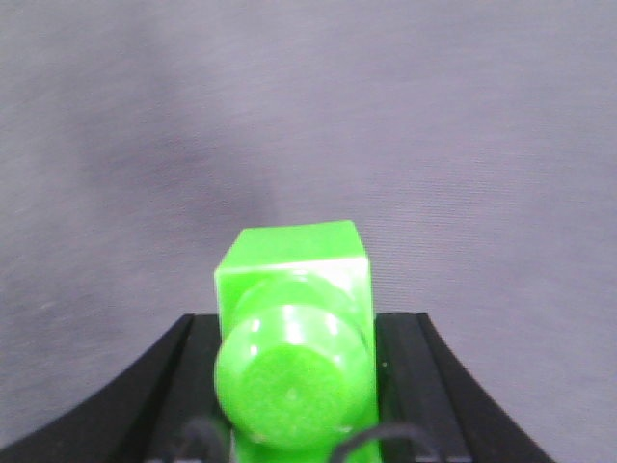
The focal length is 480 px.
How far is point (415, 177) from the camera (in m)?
0.234
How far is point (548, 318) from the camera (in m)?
0.233
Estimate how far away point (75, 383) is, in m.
0.233
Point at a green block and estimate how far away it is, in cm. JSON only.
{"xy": [296, 381], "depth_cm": 8.6}
